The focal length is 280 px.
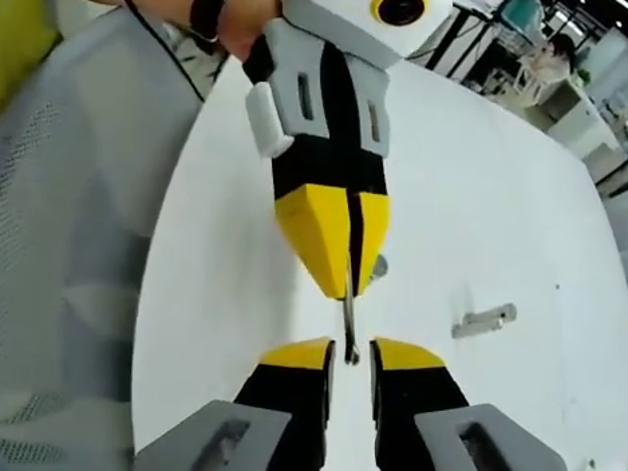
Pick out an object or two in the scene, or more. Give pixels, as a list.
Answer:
- cotter pin (350, 323)

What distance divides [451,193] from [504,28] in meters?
2.074

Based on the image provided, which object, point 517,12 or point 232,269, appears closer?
point 232,269

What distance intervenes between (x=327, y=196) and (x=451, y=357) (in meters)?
0.251

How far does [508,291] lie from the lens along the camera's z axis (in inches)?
12.42

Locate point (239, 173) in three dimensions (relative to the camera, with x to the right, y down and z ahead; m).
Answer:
(-0.078, -0.063, 0.283)

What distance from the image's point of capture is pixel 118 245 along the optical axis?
0.717 feet

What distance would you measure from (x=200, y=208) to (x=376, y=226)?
0.625 ft

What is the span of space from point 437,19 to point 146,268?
275 mm

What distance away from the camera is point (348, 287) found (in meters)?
0.118

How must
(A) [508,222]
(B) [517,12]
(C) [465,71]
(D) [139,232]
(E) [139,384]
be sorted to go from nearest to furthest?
1. (E) [139,384]
2. (D) [139,232]
3. (A) [508,222]
4. (B) [517,12]
5. (C) [465,71]

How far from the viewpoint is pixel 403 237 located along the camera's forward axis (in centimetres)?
30.4

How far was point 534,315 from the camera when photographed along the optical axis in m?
0.312

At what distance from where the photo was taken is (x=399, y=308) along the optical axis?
268 mm

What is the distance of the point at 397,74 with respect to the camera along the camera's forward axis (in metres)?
0.460

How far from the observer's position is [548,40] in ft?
3.768

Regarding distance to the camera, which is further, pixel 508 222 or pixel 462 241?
pixel 508 222

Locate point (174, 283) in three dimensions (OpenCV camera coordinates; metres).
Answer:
(-0.120, 0.042, 0.223)
